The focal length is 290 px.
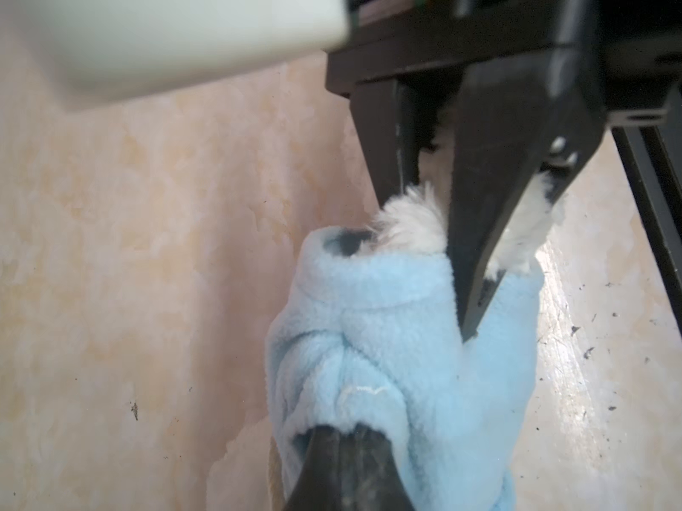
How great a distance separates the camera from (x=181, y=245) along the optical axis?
0.914 feet

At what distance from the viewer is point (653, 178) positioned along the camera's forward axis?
19.0 centimetres

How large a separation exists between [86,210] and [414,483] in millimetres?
399

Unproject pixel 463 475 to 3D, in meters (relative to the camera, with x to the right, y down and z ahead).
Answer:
(0.037, 0.061, 0.087)

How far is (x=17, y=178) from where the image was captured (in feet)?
1.18

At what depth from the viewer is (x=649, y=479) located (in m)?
0.17

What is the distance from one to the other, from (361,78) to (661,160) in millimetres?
239

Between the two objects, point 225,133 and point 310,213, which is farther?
point 225,133

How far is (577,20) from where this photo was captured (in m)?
0.05

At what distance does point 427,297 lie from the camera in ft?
0.24

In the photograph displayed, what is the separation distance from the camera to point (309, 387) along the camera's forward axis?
3.07 inches

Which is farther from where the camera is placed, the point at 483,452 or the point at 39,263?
the point at 39,263

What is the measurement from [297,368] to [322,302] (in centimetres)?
2.0

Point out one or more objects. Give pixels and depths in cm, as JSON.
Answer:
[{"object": "teddy bear", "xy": [414, 222], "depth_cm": 8.3}]

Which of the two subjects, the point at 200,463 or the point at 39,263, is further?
the point at 39,263

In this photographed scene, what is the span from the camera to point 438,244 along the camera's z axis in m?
0.08

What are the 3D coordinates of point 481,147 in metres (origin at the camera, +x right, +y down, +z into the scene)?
(0.033, -0.024, 0.066)

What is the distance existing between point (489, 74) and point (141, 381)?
329 millimetres
